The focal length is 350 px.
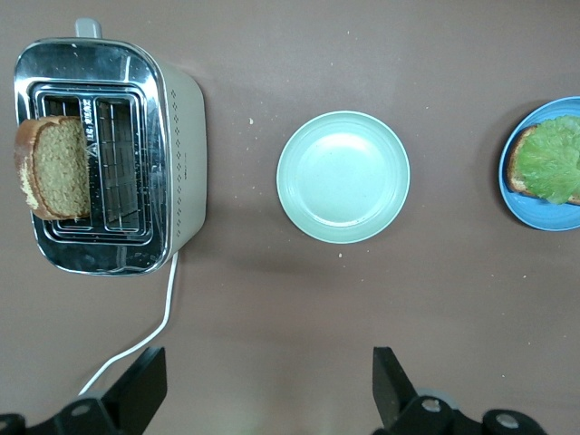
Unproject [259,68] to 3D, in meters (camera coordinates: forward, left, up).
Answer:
(0.512, 0.049, 0.224)

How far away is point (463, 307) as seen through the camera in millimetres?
598

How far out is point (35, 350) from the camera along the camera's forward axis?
624 mm

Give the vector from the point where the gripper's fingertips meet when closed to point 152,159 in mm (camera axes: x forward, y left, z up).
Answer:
(198, 135, 127)

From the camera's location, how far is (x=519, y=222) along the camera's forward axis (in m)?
0.564

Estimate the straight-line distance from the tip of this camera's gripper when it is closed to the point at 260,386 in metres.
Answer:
0.532

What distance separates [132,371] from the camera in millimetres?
127

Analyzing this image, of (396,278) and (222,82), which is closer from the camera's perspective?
(222,82)

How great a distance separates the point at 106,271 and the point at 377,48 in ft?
1.528

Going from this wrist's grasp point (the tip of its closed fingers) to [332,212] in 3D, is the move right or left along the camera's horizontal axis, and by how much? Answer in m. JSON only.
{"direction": "right", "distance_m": 0.072}

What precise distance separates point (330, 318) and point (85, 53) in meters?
0.501

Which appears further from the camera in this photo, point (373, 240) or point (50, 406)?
point (50, 406)

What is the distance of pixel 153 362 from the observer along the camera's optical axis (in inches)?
5.38

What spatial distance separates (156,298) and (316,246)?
0.947ft

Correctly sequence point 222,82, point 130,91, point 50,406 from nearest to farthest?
point 130,91, point 222,82, point 50,406

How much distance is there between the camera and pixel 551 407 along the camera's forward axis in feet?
2.109

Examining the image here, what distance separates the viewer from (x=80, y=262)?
1.277 feet

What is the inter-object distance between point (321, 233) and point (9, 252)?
1.704 feet

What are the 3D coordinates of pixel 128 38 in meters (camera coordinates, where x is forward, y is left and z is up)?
(0.503, 0.239, 0.265)

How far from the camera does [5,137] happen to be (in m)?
0.536

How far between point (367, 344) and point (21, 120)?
580mm

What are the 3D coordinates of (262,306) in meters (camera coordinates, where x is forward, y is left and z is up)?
(0.601, 0.053, -0.146)

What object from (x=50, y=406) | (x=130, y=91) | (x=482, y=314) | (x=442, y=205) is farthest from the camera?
(x=50, y=406)

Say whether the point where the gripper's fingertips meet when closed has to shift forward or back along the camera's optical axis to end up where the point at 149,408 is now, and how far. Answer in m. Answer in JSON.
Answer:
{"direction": "back", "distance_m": 0.030}

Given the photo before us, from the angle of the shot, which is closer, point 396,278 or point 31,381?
point 396,278

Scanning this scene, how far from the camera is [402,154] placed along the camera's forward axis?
51.6cm

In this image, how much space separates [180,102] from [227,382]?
1.609 ft
